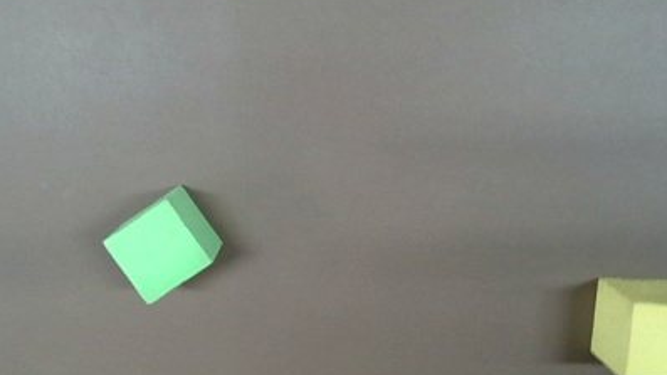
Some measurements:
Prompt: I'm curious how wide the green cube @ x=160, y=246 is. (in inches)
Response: approx. 3.1 inches

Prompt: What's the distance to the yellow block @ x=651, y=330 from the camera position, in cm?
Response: approx. 47.2 centimeters

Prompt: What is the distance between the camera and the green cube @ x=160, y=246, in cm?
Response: approx. 48.6 centimeters

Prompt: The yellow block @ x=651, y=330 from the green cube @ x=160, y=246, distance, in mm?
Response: approx. 365 millimeters

